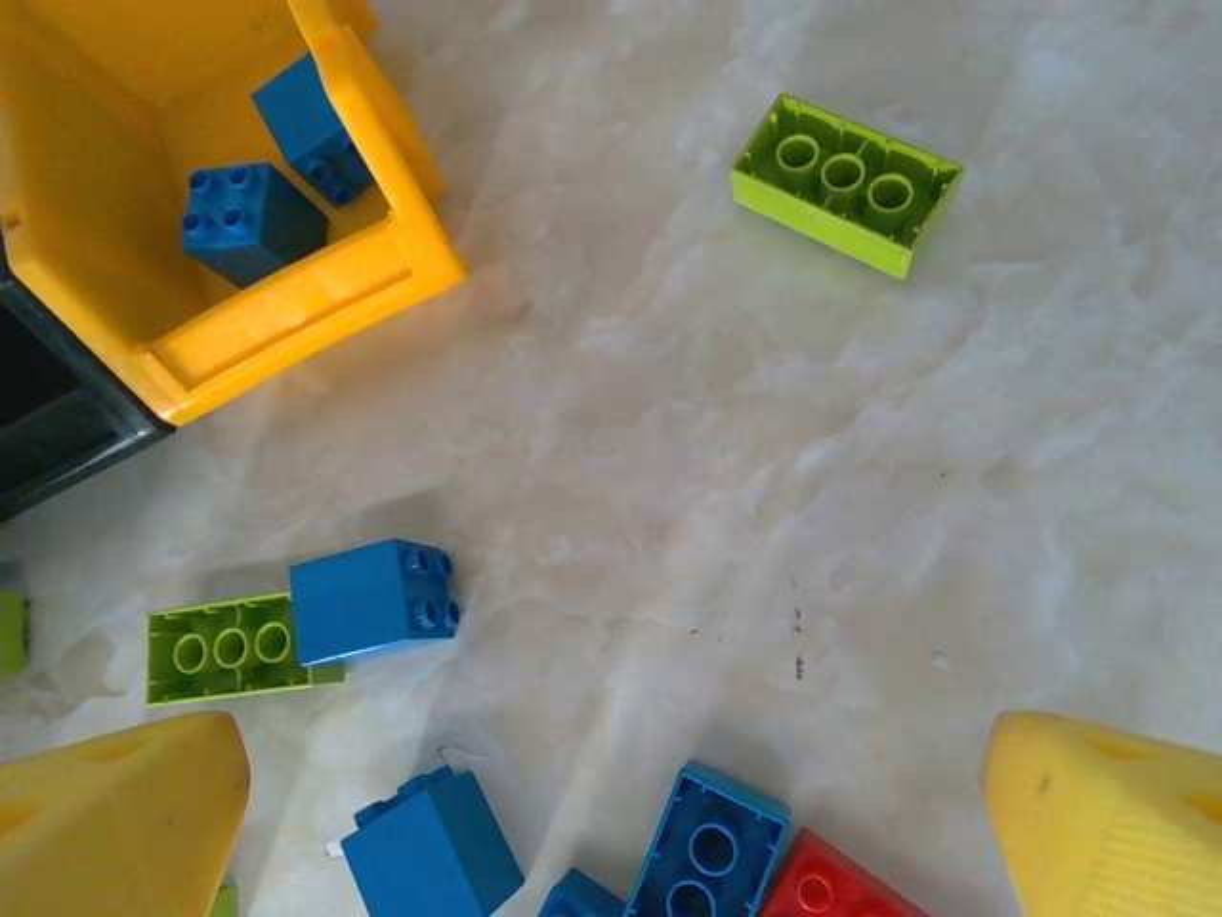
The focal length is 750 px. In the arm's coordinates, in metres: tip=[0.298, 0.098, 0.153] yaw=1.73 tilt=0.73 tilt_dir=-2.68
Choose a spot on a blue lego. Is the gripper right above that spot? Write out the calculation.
Blue lego: pixel (718, 839)
Where the gripper would land: (735, 688)
Error right in the image ~ -0.004 m
Error up in the image ~ -0.040 m
Image right, in the arm's axes = (cos(yaw), sin(yaw)) = (cos(1.73), sin(1.73)) = (-0.159, 0.987)
Image up, in the arm's axes = (-sin(yaw), cos(yaw)) = (-0.987, -0.159)
Move = error right * image right + error up * image up = -0.004 * (-0.159, 0.987) + (-0.040) * (-0.987, -0.159) = (0.040, 0.002) m
Target = tip + move = (0.298, 0.098) + (0.040, 0.002) = (0.338, 0.100) m
Length of the move = sqrt(0.040**2 + 0.002**2) = 0.040 m
Lined up (within 0.02 m)? 0.040 >= 0.02, so no
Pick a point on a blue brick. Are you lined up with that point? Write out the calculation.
Blue brick: pixel (249, 224)
Where the gripper would land: (735, 688)
Error right in the image ~ -0.153 m
Error up in the image ~ 0.153 m
Image right, in the arm's axes = (cos(yaw), sin(yaw)) = (cos(1.73), sin(1.73)) = (-0.159, 0.987)
Image up, in the arm's axes = (-sin(yaw), cos(yaw)) = (-0.987, -0.159)
Move = error right * image right + error up * image up = -0.153 * (-0.159, 0.987) + 0.153 * (-0.987, -0.159) = (-0.127, -0.175) m
Target = tip + move = (0.298, 0.098) + (-0.127, -0.175) = (0.171, -0.077) m
Length of the move = sqrt((-0.127)**2 + (-0.175)**2) = 0.216 m
Lined up (within 0.02 m)? 0.216 >= 0.02, so no
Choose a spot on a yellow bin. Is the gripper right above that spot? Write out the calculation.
Yellow bin: pixel (125, 94)
Where the gripper would land: (735, 688)
Error right in the image ~ -0.238 m
Error up in the image ~ 0.238 m
Image right, in the arm's axes = (cos(yaw), sin(yaw)) = (cos(1.73), sin(1.73)) = (-0.159, 0.987)
Image up, in the arm's axes = (-sin(yaw), cos(yaw)) = (-0.987, -0.159)
Move = error right * image right + error up * image up = -0.238 * (-0.159, 0.987) + 0.238 * (-0.987, -0.159) = (-0.197, -0.273) m
Target = tip + move = (0.298, 0.098) + (-0.197, -0.273) = (0.101, -0.175) m
Length of the move = sqrt((-0.197)**2 + (-0.273)**2) = 0.337 m
Lined up (within 0.02 m)? 0.337 >= 0.02, so no
